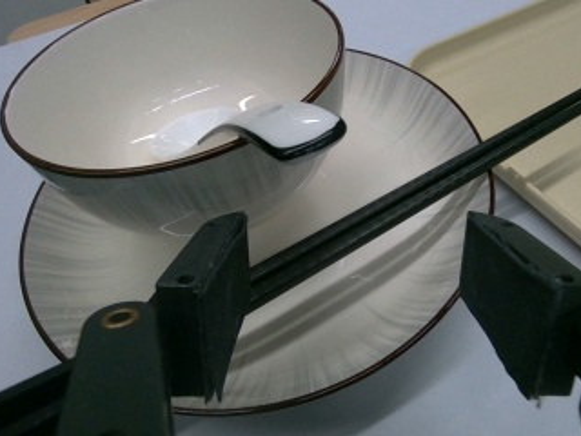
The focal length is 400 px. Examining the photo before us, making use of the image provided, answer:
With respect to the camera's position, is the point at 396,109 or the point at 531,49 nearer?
the point at 396,109

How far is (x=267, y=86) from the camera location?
180mm

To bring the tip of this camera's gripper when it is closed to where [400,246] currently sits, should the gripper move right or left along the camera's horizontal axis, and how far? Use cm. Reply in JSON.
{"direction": "right", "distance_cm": 2.7}

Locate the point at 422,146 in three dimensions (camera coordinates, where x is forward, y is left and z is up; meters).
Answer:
(0.176, -0.060, 0.033)

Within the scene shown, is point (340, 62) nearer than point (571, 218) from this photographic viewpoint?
Yes

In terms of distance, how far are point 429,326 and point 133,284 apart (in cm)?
11.6

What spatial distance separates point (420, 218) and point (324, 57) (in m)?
0.074

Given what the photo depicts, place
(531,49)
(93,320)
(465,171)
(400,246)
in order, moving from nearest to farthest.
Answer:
(93,320) → (465,171) → (400,246) → (531,49)

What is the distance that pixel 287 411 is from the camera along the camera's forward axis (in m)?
0.132

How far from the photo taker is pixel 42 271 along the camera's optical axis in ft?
0.495

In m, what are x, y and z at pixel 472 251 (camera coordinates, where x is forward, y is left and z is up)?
(0.088, -0.042, -0.008)

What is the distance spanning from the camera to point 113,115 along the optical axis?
167 mm

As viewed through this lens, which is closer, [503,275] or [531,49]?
[503,275]

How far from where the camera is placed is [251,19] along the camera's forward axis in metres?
0.172

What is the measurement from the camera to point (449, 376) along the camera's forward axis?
0.130 metres

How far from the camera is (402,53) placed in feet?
0.804

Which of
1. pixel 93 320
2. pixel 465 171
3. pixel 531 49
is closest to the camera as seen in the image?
pixel 93 320

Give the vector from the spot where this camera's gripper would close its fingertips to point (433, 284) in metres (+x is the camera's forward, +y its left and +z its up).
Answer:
(0.017, -0.031, -0.015)

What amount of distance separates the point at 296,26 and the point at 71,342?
0.143 metres

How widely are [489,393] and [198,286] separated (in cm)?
10.9

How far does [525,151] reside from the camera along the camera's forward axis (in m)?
0.180

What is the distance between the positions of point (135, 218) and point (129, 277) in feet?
0.173

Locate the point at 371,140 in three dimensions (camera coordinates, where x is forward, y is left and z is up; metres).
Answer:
(0.192, -0.040, 0.038)

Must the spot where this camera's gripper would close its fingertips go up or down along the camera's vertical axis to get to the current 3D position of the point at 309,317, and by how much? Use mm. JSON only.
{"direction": "down", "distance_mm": 29}

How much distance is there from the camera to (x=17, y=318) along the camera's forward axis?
0.172 m

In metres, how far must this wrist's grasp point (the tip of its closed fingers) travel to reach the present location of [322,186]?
0.072

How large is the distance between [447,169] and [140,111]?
0.130 m
